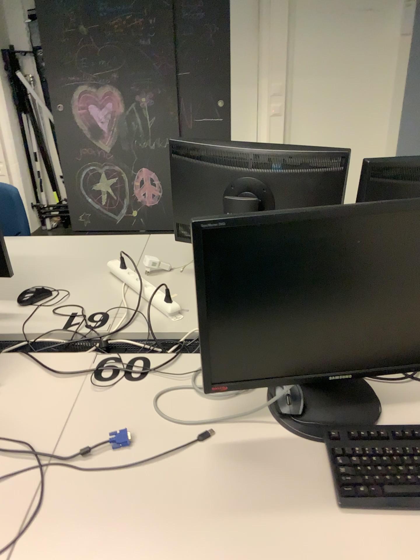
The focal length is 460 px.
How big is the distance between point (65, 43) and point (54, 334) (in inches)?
118

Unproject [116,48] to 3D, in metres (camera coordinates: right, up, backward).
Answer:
(-0.71, 1.72, -3.55)

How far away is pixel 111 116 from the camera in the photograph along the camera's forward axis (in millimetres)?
3758

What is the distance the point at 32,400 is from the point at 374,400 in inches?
31.1

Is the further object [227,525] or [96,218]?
[96,218]

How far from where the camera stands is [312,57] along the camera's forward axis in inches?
138

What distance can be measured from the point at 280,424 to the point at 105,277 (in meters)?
0.92

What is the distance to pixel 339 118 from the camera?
12.0 feet

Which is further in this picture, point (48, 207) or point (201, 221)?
point (48, 207)

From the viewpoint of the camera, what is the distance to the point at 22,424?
102 cm

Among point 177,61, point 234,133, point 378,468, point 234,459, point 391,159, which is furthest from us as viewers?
point 234,133

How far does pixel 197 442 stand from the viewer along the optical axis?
0.96 metres

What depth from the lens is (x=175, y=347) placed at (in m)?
1.30

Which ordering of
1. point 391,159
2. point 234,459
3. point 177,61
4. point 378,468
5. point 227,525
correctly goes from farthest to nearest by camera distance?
point 177,61 > point 391,159 > point 234,459 > point 378,468 > point 227,525

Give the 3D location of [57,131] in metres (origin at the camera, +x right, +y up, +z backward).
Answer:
(-1.30, 1.22, -3.98)

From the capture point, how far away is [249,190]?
141cm

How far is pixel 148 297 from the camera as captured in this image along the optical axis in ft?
4.97

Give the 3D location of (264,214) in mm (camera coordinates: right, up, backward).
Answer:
(95, 102, -798)

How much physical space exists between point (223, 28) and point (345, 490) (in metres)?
3.48

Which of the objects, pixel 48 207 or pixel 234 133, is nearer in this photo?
pixel 234 133

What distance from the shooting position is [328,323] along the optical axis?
0.91 meters

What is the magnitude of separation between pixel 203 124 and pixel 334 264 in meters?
3.21

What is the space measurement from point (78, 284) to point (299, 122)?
8.79 feet
